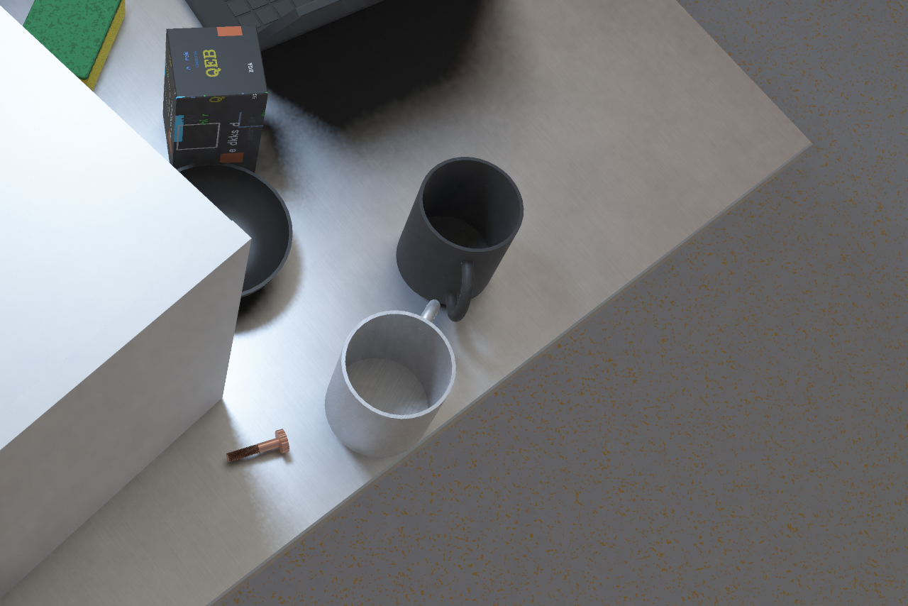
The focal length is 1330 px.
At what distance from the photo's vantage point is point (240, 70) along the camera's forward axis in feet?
3.497

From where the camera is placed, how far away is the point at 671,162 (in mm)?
1283

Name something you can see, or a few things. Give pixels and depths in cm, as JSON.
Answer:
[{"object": "mug", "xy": [390, 381], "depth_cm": 112.2}]

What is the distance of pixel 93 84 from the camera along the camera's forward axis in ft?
3.849

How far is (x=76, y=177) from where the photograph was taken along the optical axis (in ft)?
2.699

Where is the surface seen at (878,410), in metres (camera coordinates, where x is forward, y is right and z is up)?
(2.291, 0.731, -0.185)

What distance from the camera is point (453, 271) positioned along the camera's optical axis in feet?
3.637

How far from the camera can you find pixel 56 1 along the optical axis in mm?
1160

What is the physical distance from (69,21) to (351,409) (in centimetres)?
43.2

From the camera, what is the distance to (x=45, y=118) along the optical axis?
32.85 inches

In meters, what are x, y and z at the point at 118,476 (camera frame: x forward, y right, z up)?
(1.005, -0.253, -0.131)

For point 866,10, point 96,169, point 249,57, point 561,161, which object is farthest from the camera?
point 866,10

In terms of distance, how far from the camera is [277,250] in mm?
1128

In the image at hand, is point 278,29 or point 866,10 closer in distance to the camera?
point 278,29

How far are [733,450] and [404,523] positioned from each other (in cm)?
57.0

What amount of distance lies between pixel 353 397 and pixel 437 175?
0.706ft

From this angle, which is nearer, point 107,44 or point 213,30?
point 213,30

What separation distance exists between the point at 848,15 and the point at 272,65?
5.735 feet
